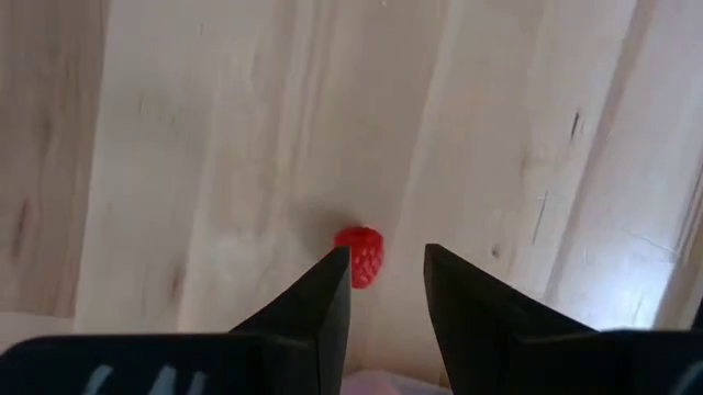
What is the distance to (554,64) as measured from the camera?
0.169 meters

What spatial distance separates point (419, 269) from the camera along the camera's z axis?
17.9 cm

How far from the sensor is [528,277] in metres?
0.188

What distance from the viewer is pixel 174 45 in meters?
0.146

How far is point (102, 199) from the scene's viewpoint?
0.500 feet

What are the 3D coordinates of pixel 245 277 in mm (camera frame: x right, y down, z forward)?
(-53, 37, 167)

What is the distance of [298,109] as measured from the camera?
157 mm

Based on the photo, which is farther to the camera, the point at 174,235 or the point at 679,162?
the point at 679,162

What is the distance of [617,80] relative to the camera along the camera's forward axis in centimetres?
17.5

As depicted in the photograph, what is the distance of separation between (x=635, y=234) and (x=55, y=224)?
0.932 ft

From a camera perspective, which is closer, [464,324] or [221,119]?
[464,324]

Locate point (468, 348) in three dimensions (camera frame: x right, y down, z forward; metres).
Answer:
(0.023, 0.031, 0.074)

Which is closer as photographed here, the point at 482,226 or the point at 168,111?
the point at 168,111

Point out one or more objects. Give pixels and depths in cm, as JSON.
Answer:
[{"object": "small red toy berry", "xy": [359, 256], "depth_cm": 15.3}]

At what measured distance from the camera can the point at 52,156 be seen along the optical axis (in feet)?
0.482

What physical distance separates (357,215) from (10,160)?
0.481 ft

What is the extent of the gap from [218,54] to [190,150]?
43 millimetres

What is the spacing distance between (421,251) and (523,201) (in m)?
0.058
